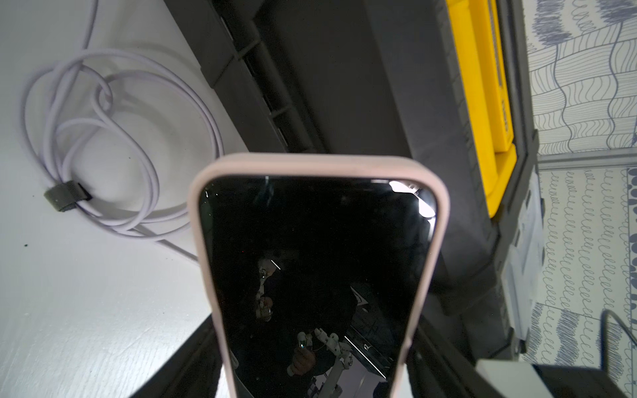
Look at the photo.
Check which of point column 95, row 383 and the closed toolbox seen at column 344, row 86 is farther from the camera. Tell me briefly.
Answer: Looks like point column 95, row 383.
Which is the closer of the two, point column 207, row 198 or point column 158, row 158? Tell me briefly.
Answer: Pretty sure it's point column 207, row 198.
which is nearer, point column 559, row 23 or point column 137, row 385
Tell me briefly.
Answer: Point column 137, row 385.
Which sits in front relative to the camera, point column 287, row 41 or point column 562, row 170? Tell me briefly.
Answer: Point column 287, row 41 is closer to the camera.
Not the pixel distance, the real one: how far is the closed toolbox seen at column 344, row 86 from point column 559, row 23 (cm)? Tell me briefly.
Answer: Approximately 41.5 cm.
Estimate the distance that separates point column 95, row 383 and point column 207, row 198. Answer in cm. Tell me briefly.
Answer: I get 19.8 cm.
